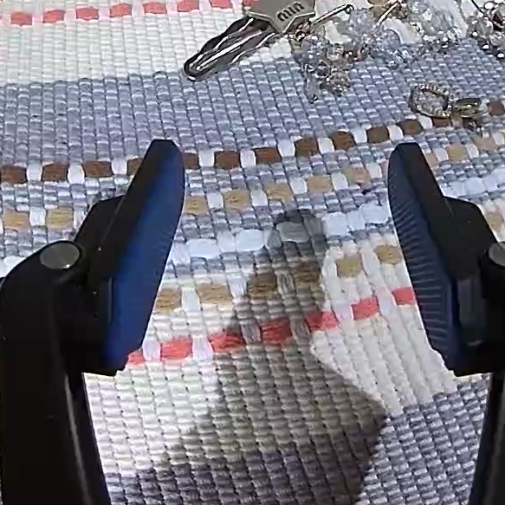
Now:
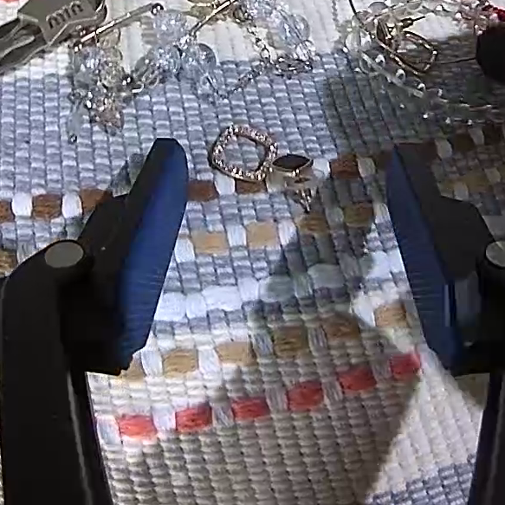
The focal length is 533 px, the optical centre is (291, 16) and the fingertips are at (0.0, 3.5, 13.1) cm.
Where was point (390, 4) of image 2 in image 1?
[495, 5]
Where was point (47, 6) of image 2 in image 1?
[274, 5]
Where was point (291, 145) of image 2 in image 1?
[460, 95]
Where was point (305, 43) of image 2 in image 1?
[451, 30]
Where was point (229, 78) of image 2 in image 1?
[407, 55]
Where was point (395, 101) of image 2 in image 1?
out of view
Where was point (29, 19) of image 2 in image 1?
[260, 16]
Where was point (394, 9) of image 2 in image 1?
[501, 7]
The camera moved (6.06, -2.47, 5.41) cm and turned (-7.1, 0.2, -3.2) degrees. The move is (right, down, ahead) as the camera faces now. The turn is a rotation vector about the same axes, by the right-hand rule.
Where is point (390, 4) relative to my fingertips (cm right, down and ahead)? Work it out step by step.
In image 1: (495, 5)
Lens distortion: too large to triangulate
Depth by eye ≈ 17.8 cm
Right of the camera = (x - centre x) · depth / focal length = (390 - 291) · 17.8 / 533 = 3.3 cm
Down from the camera = (y - centre y) · depth / focal length = (4 - 16) · 17.8 / 533 = -0.4 cm
From the fingertips = (right, down, depth) - fingertips = (3.3, -0.4, 17.8) - (0.0, 3.5, 13.1) = (3.3, -3.9, 4.7) cm
Would the fingertips close on that exact spot? no
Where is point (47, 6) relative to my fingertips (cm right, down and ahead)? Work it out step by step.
In image 1: (274, 5)
Lens distortion: too large to triangulate
Depth by eye ≈ 13.6 cm
Right of the camera ≈ -6.7 cm
Down from the camera ≈ -0.3 cm
From the fingertips = (right, down, depth) - fingertips = (-6.7, -0.3, 13.6) - (0.0, 3.5, 13.1) = (-6.7, -3.8, 0.5) cm
Would the fingertips close on that exact spot? no
